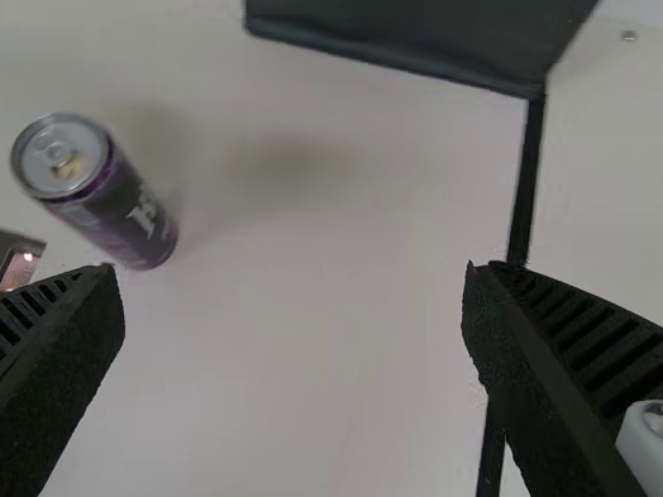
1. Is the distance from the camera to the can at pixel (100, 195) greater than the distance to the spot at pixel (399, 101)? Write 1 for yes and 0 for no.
0
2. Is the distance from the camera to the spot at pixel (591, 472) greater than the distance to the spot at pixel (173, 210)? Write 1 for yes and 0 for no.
0
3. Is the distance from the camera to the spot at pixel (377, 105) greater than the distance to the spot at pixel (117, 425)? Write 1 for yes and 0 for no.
1
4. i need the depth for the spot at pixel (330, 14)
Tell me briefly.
Its depth is about 45.2 cm.
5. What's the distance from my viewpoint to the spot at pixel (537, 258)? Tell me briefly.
Estimated at 43.1 cm.
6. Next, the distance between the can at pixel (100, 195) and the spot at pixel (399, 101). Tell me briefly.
Somewhere around 29.3 cm.
